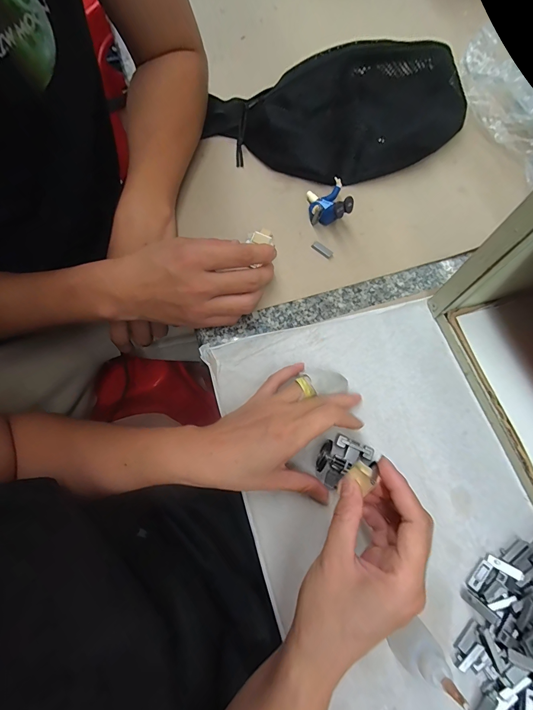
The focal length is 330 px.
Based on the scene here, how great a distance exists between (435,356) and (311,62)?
336 mm

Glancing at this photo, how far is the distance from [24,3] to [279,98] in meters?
0.227

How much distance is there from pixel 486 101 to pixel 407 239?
0.705ft

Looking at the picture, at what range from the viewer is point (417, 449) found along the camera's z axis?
290mm

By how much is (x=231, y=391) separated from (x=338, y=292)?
5.89 inches

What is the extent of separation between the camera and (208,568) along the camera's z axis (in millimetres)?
321

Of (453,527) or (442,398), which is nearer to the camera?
(453,527)

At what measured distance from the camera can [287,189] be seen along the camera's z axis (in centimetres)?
38.4

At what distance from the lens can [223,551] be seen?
32.7 cm

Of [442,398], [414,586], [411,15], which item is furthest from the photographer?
[411,15]

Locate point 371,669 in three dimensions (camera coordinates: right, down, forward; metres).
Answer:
(0.076, 0.227, 0.235)

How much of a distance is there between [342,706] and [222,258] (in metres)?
0.347

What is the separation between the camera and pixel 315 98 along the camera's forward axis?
1.160 ft

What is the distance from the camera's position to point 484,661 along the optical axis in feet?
0.765

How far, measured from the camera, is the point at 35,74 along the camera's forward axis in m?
0.263

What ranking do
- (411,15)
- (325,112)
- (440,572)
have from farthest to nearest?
(411,15) → (325,112) → (440,572)

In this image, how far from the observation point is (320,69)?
13.64 inches

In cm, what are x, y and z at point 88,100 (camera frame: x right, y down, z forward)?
(-16.9, -24.1, 30.9)

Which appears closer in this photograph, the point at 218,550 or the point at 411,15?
the point at 218,550

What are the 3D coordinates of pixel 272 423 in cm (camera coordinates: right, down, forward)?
(0.5, 5.3, 25.0)

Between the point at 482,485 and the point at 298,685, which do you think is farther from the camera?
the point at 482,485

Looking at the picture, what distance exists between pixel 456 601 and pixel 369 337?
22.4 cm

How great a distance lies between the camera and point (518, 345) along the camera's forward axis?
30.9cm
